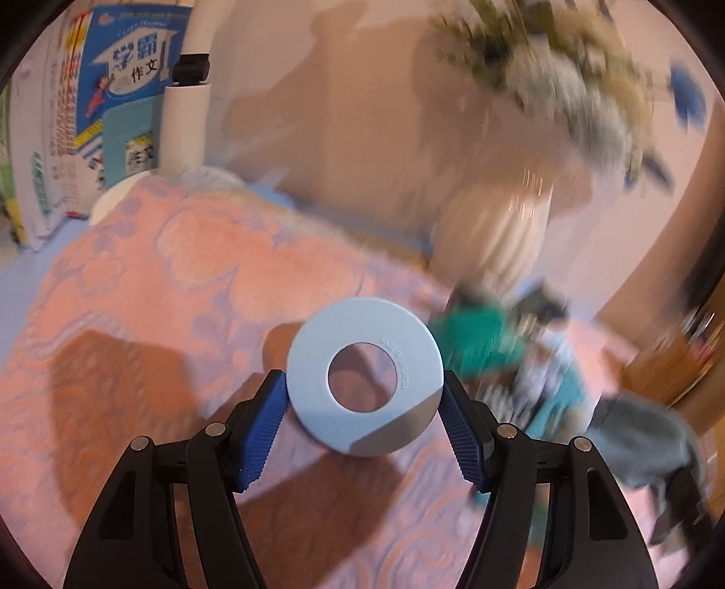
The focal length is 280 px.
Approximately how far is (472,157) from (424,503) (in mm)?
290

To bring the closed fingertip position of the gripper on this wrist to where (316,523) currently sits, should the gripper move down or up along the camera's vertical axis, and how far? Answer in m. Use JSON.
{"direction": "down", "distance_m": 0.057}

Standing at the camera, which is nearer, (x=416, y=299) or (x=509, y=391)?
(x=509, y=391)

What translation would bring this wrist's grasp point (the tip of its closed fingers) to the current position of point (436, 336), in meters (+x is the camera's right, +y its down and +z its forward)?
(0.048, -0.013, 0.038)

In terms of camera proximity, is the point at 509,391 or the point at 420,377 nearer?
the point at 420,377

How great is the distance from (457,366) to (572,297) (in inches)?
12.98

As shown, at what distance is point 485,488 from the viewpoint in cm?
6.0

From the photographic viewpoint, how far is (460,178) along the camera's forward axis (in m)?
0.257

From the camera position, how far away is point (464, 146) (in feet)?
0.765

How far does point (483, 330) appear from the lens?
0.146m

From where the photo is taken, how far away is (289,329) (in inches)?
5.92

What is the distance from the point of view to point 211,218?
17.3cm

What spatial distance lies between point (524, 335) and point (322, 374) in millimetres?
125

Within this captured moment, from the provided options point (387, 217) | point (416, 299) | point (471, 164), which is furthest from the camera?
point (387, 217)

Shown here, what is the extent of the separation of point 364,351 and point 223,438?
0.326 feet

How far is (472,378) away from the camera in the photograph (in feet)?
0.495

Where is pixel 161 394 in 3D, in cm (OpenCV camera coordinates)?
(-8.7, 4.1, 9.5)

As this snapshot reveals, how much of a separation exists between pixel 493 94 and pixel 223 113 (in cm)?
26.7

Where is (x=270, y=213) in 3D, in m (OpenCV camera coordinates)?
(-0.073, -0.073, 0.215)

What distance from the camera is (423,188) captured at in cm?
27.2

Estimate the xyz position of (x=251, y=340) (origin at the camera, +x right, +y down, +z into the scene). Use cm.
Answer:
(-5.6, 2.0, 13.6)

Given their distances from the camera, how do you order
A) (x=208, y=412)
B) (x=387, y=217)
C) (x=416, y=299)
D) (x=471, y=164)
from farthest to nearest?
(x=387, y=217) > (x=471, y=164) > (x=416, y=299) > (x=208, y=412)

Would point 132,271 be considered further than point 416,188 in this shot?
No

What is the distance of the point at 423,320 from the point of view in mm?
191

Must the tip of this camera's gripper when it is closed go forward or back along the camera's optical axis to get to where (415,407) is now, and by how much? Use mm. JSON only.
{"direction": "back", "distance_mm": 26}

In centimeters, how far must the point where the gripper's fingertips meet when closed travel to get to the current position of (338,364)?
1.9

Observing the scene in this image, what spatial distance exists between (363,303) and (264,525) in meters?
0.104
